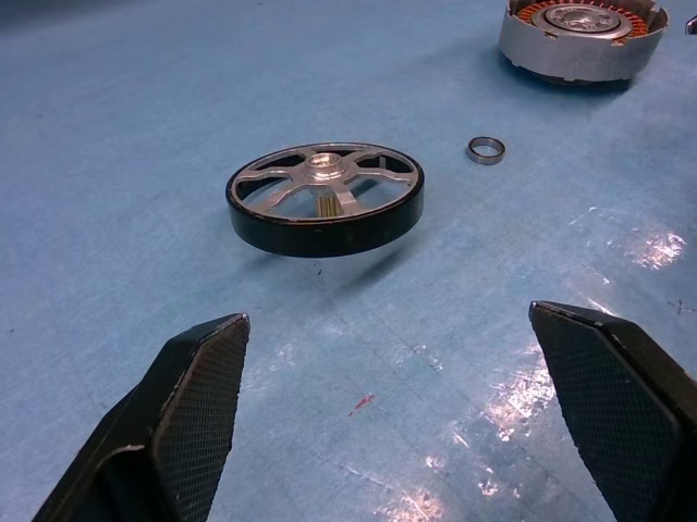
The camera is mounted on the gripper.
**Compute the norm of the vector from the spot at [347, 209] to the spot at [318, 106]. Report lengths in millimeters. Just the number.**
130

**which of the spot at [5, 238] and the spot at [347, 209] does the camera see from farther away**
spot at [5, 238]

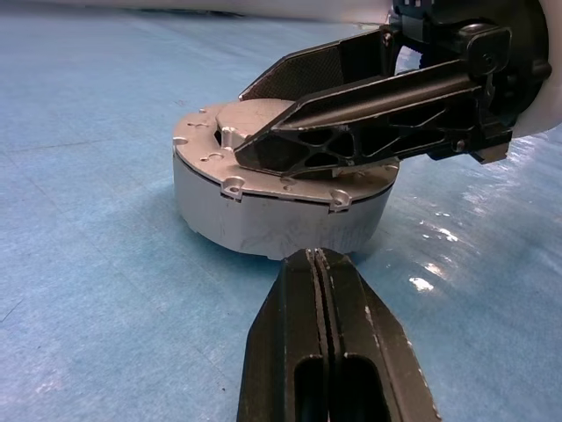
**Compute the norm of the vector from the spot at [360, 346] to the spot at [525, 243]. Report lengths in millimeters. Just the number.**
183

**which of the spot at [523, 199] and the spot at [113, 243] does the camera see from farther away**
spot at [523, 199]

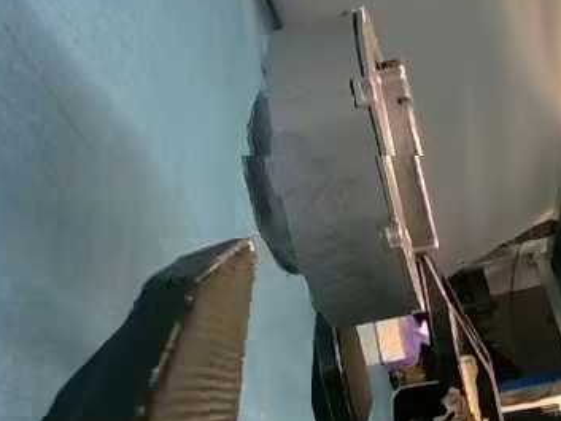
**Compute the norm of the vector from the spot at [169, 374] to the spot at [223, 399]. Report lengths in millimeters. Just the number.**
20

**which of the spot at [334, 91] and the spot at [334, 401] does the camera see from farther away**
spot at [334, 401]

